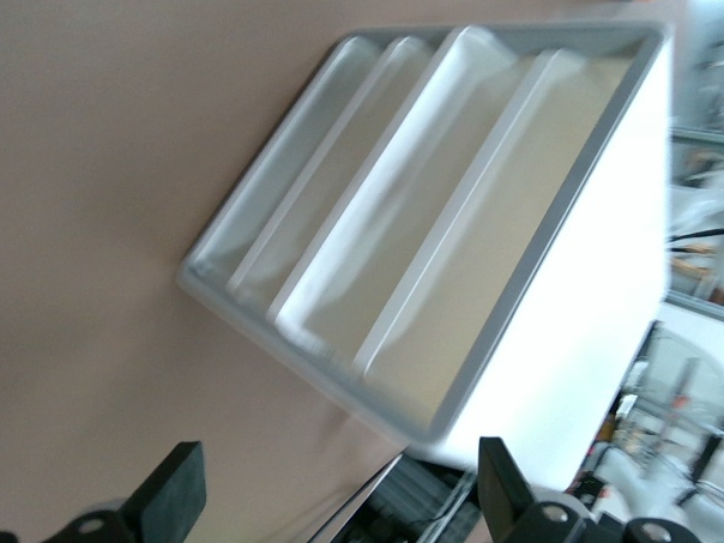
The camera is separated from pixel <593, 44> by 0.29 meters.
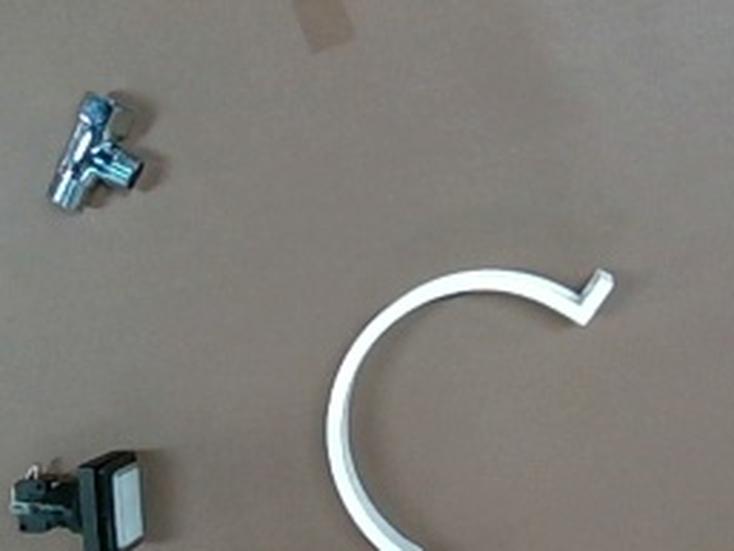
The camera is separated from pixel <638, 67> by 0.54 meters.
